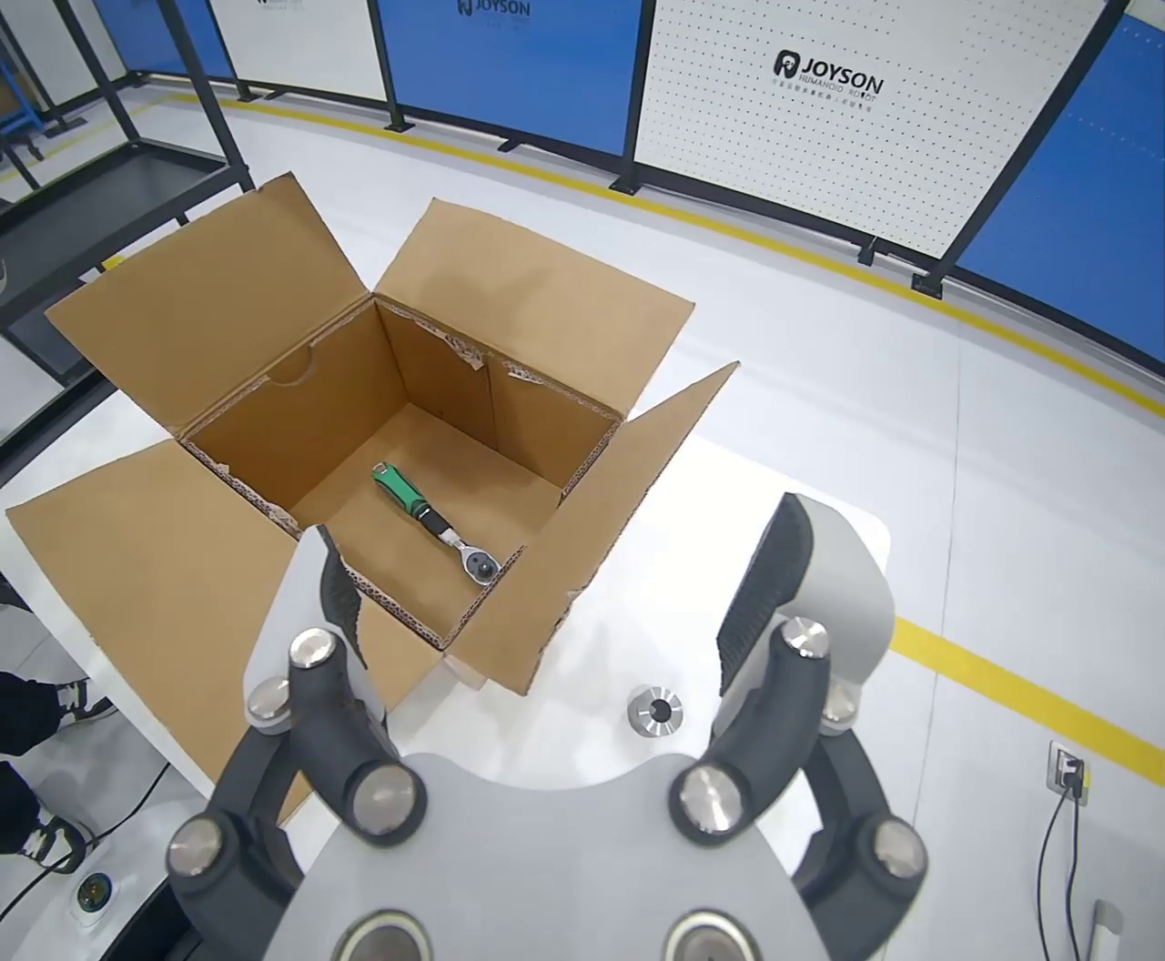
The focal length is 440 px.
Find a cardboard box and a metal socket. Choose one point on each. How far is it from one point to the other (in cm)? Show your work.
Cardboard box: pixel (166, 545), depth ≈ 28.9 cm
Metal socket: pixel (652, 713), depth ≈ 40.5 cm
Difference across the image ≈ 38.8 cm
Depth difference = 40.5 - 28.9 = 11.6 cm
Total distance = √(difference across the image² + depth difference²) = √(38.8² + 11.6²) = 40.5 cm
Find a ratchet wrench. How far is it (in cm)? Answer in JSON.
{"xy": [435, 520], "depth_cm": 47.4}
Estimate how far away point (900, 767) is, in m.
0.90
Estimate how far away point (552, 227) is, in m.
1.99
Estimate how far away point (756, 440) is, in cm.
138.7
